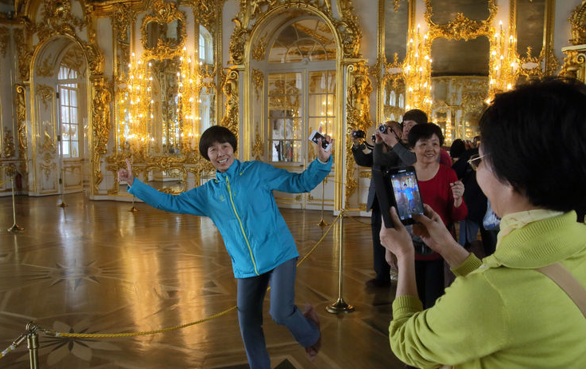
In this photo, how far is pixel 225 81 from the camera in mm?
11141

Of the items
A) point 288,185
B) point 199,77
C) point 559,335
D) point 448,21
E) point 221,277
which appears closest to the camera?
point 559,335

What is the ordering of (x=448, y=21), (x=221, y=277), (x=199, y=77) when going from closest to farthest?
(x=221, y=277) → (x=448, y=21) → (x=199, y=77)

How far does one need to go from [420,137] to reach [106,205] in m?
9.93

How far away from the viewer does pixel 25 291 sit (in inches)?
196

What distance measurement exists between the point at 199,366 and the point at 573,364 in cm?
276

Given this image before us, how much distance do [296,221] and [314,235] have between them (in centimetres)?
137

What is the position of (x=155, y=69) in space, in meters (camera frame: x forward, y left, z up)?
(12.12, 3.29, 2.73)

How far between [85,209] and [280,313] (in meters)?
9.39

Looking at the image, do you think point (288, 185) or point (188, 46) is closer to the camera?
point (288, 185)

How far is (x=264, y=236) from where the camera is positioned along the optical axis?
2802mm

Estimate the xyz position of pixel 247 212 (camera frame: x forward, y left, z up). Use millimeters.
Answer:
(2814, 255, -154)

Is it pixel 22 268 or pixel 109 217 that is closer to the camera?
pixel 22 268

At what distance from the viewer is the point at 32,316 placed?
14.0 feet

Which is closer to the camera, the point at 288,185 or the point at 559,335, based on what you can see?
the point at 559,335

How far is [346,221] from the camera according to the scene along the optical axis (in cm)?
945

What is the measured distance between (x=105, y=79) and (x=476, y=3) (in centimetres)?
849

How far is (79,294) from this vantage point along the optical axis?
4.90 meters

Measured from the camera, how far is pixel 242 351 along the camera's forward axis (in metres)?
3.62

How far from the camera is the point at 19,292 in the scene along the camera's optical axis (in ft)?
16.2

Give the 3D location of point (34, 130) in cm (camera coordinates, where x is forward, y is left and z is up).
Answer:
(1354, 691, 144)

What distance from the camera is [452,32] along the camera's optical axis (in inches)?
375

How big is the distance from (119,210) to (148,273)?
569 cm
